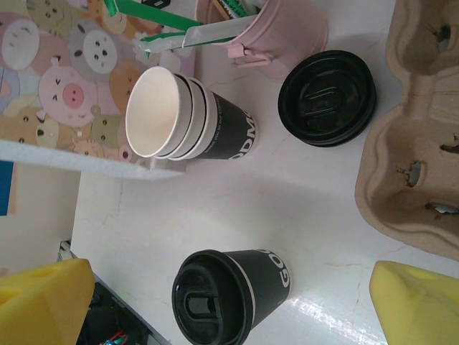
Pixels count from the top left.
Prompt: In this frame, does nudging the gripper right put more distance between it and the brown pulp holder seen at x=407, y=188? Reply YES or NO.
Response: NO

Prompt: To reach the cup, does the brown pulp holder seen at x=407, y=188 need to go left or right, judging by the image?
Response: left

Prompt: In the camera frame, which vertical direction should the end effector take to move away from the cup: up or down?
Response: up

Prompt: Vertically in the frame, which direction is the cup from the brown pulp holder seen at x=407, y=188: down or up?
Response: down

